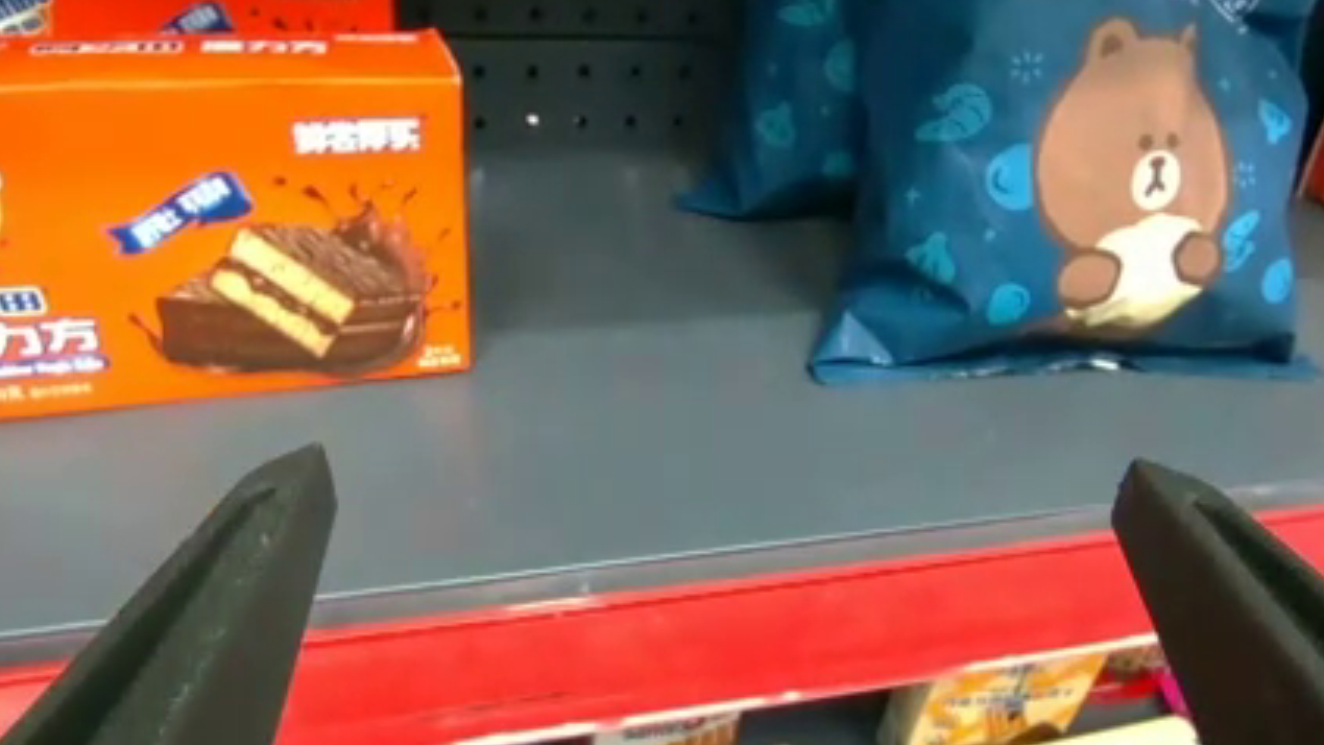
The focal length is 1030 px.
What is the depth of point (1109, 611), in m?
0.34
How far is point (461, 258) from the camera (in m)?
0.35
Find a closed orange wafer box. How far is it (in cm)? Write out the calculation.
Location: (98, 220)
Endpoints: (94, 40), (96, 406)
Size in the image = √((96 - 94)² + (406 - 40)²) = 366 px
Real size ≈ 11.1 cm
Depth = focal length × real size / size in the image = 1030 × 11.1 / 366 = 31.2 cm
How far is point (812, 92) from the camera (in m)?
0.44
